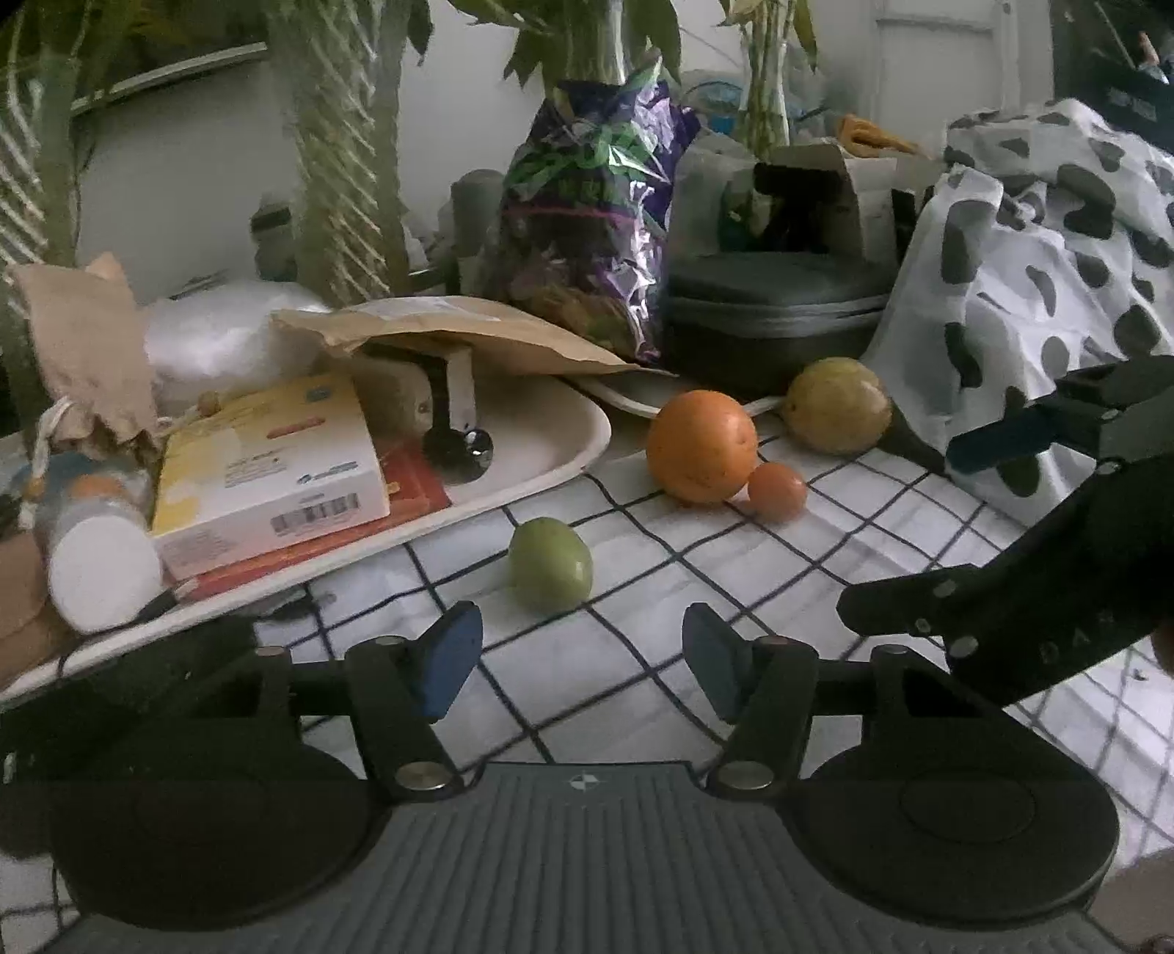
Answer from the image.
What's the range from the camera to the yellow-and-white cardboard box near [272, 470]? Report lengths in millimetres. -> 212
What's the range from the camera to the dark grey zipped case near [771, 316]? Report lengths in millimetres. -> 284
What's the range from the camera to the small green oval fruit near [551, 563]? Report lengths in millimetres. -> 191
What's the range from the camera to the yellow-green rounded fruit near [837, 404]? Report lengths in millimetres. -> 266
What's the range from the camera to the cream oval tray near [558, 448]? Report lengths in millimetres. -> 278
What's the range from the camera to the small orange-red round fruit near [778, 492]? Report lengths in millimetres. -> 234
